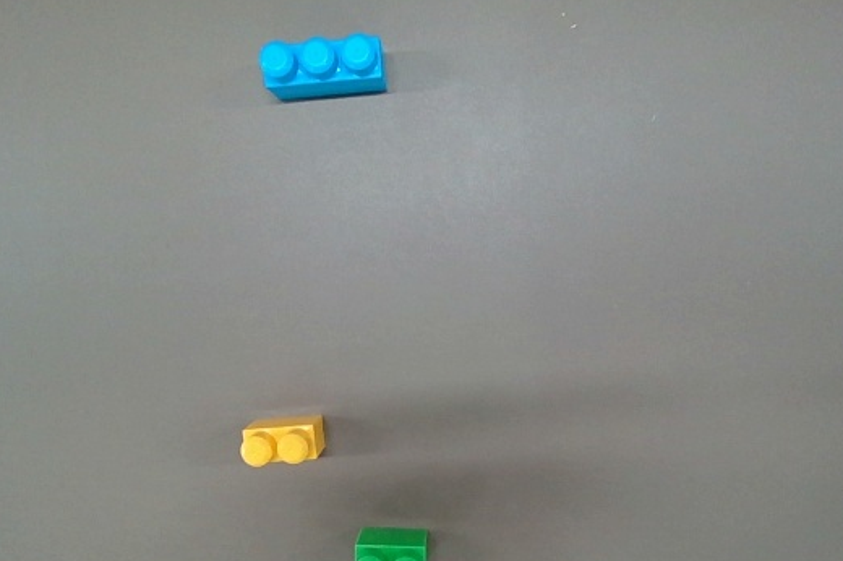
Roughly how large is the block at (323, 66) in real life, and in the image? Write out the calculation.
Physical size ≈ 9.3 cm
Endpoints: (264, 72), (383, 61)
Size in the image = sqrt((383 - 264)^2 + (72 - 61)^2) = 120 px
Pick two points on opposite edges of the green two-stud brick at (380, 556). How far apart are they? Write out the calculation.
Physical size ≈ 6.2 cm
Endpoints: (355, 556), (427, 556)
Size in the image = 427 - 355 = 72 px
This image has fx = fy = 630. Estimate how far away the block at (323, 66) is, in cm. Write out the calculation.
Distance = focal length * physical size / size in the image = 630 * 9.3 / 120 = 48.8 cm
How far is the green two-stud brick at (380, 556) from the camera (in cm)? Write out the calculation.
Distance = focal length * physical size / size in the image = 630 * 6.2 / 72 = 54.2 cm
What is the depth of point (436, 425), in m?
0.574
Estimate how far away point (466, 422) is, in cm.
57.3
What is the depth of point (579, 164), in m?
0.535
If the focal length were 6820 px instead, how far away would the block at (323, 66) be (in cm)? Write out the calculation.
Distance = focal length * physical size / size in the image = 6820 * 9.3 / 120 = 528.6 cm
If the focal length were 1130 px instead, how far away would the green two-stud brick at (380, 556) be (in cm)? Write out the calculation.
Distance = focal length * physical size / size in the image = 1130 * 6.2 / 72 = 97.3 cm
